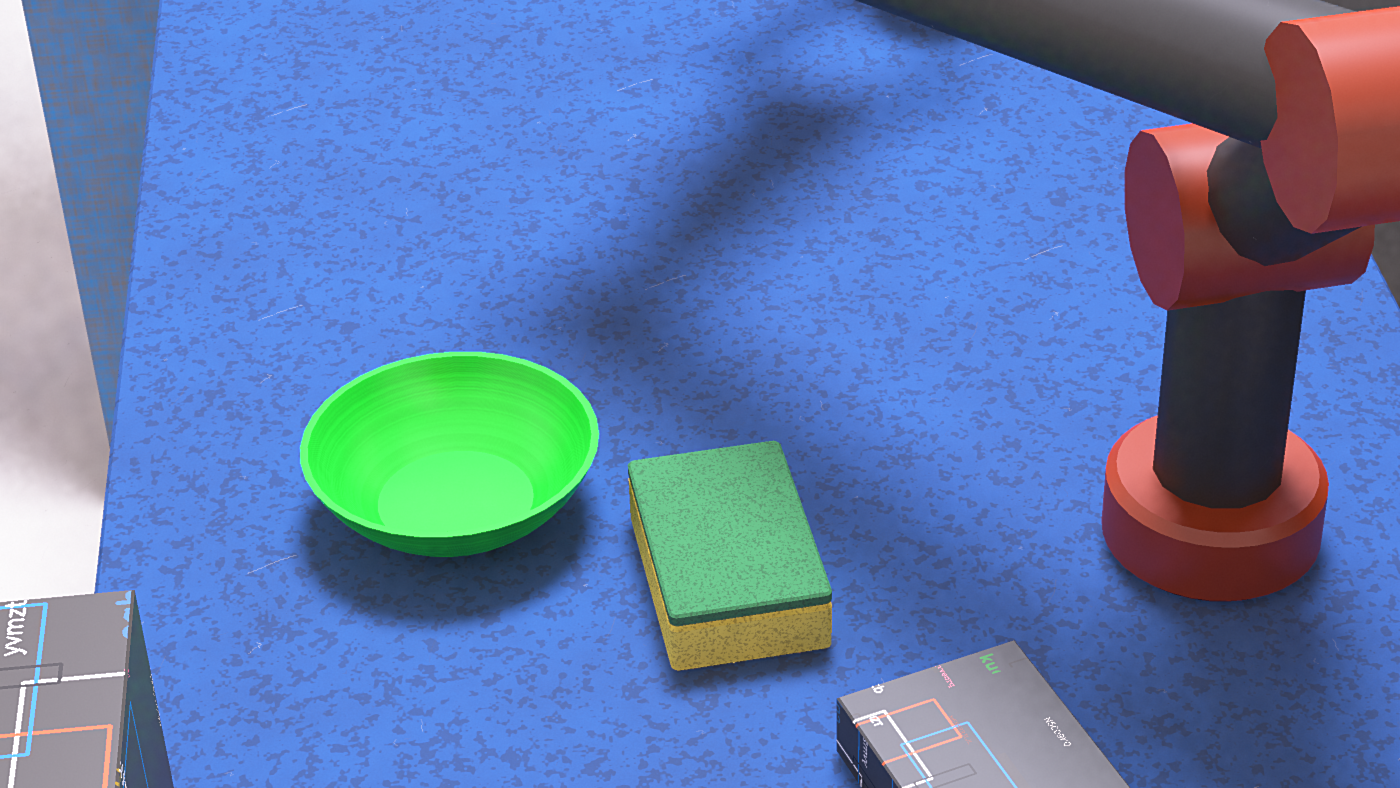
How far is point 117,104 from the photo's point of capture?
2181mm

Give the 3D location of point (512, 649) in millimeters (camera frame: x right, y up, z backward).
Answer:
(-72, -98, -1068)

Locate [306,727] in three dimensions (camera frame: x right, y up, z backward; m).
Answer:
(-0.146, -0.124, -1.037)

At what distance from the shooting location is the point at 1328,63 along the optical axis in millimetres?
831

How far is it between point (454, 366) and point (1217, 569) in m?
0.325

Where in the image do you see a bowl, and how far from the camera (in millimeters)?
(450, 451), 1159 millimeters

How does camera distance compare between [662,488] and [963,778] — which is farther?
[662,488]

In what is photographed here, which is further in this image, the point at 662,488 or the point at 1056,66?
the point at 662,488

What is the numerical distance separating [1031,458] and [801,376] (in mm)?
111

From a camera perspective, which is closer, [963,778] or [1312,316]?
[963,778]

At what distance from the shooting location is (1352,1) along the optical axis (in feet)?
5.827

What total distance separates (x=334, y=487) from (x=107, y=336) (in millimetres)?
1245

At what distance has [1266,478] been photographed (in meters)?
1.066

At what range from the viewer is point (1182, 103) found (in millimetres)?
909

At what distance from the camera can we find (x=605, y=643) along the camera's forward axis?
42.09 inches

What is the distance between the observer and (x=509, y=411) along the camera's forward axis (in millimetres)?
1159

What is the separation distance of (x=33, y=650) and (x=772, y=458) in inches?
15.77

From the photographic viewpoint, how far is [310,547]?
1.119 meters
